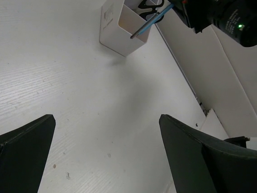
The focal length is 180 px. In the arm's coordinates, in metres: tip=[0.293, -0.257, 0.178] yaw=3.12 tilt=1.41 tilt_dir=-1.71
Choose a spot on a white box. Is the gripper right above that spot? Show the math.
White box: pixel (119, 30)
Spot straight below the gripper: (42, 150)
Error right in the image ≈ 0.099 m
Error up in the image ≈ 0.261 m
Image right, in the arm's axes = (cos(yaw), sin(yaw)) = (cos(3.12), sin(3.12)) = (-1.000, 0.022)
Image up, in the arm's axes = (-sin(yaw), cos(yaw)) = (-0.022, -1.000)
Move = error right · image right + error up · image up = 0.099 · (-1.000, 0.022) + 0.261 · (-0.022, -1.000) = (-0.105, -0.259) m
Goal = tip + move = (0.293, -0.257) + (-0.105, -0.259) = (0.188, -0.516) m
Length of the move = √((-0.105)² + (-0.259)²) = 0.279 m
Lined up (within 0.02 m)? 0.279 ≥ 0.02, so no
